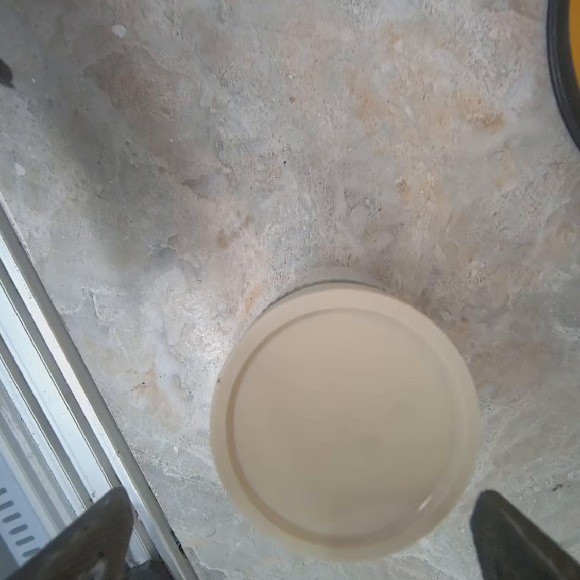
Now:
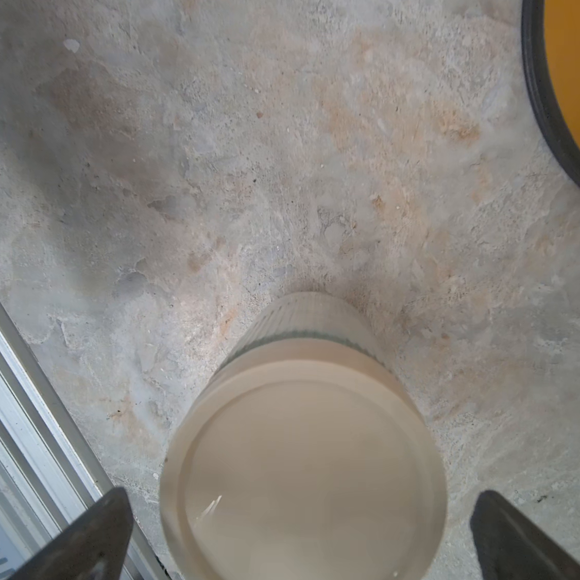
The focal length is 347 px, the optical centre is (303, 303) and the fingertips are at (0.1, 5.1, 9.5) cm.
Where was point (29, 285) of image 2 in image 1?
[65, 256]
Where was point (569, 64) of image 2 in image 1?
out of view
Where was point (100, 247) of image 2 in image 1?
[135, 222]
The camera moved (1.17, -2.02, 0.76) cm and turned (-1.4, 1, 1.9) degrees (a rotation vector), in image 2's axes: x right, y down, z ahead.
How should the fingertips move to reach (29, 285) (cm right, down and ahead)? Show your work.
In image 1: (65, 256)
Lens distortion: small, but non-square pixels can throw off triangulation
Estimated depth ≈ 24.2 cm
Right of the camera = (x - centre x) × depth / focal length = (29 - 303) × 24.2 / 347 = -19.1 cm
Down from the camera = (y - centre y) × depth / focal length = (285 - 303) × 24.2 / 347 = -1.3 cm
Offset = (right, down, depth) - fingertips = (-19.1, -1.3, 24.2) - (0.1, 5.1, 9.5) = (-19.2, -6.4, 14.7) cm
Would the fingertips close on that exact spot? no
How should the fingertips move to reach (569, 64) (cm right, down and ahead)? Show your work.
In image 1: out of view, so can't triangulate
Estimated depth ≈ 19.0 cm
Right of the camera ≈ 14.6 cm
Down from the camera ≈ -12.3 cm
Offset = (right, down, depth) - fingertips = (14.6, -12.3, 19.0) - (0.1, 5.1, 9.5) = (14.5, -17.4, 9.5) cm
Would the fingertips close on that exact spot? no
